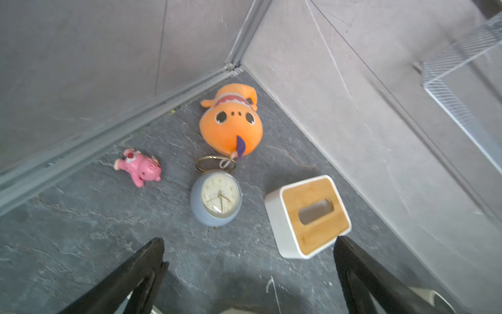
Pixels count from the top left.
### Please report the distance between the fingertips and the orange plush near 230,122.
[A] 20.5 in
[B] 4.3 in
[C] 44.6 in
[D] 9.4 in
D

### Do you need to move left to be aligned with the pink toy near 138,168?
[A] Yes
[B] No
A

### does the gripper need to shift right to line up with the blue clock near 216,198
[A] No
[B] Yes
A

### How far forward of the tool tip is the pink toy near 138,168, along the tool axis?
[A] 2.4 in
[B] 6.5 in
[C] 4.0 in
B

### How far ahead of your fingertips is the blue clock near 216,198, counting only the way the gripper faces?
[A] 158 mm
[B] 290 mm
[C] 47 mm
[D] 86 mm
A

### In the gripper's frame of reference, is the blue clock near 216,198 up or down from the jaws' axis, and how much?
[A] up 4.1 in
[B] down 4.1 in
B

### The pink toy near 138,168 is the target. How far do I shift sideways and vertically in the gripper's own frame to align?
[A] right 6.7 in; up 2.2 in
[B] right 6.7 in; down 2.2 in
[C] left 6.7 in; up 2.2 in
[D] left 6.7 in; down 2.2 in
D

